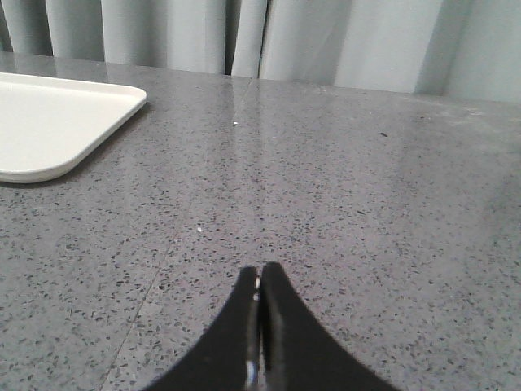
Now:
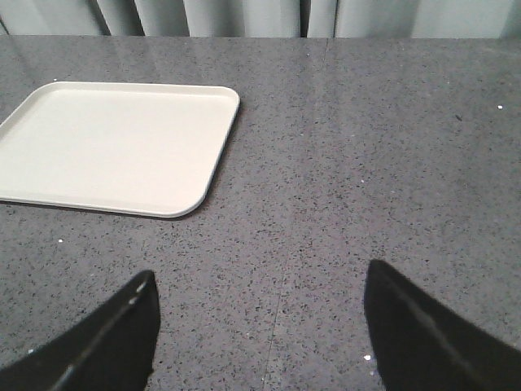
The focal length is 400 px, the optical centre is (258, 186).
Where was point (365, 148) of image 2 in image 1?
[288, 147]
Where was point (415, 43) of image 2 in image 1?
[337, 89]
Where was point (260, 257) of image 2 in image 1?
[139, 229]
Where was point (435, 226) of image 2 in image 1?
[369, 209]
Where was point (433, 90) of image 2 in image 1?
[356, 116]
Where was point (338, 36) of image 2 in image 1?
[262, 78]
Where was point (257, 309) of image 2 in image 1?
[119, 283]
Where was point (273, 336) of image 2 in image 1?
[136, 318]
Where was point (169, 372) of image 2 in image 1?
out of view
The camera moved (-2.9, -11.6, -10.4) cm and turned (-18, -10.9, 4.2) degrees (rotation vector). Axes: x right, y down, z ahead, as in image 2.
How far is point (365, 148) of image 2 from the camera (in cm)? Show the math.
Same point in image 1: (288, 147)
Lens distortion: small
Corrected for the turn = (288, 147) rotated by (18, 10.9, -4.2) degrees = (365, 2)
Parallax in y = 2 - 148 = -146 px
Pixels from centre = 2 - 186 = -184 px
Depth = (focal length * move down - pixels from centre * move ahead) / parallax = (400 * (-11.6) - (-184) * (-10.4)) / (-146) = (-4640 - 1913.6) / (-146) = -6553.6 / (-146) = 44.9 cm
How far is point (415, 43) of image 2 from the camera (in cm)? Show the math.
Same point in image 1: (337, 89)
Lens distortion: small
Corrected for the turn = (337, 89) rotated by (18, 10.9, -4.2) degrees = (425, -83)
Parallax in y = -83 - 43 = -126 px
Pixels from centre = -83 - 186 = -269 px
Depth = (focal length * move down - pixels from centre * move ahead) / parallax = (400 * (-11.6) - (-269) * (-10.4)) / (-126) = (-4640 - 2797.6) / (-126) = -7437.6 / (-126) = 59.0 cm
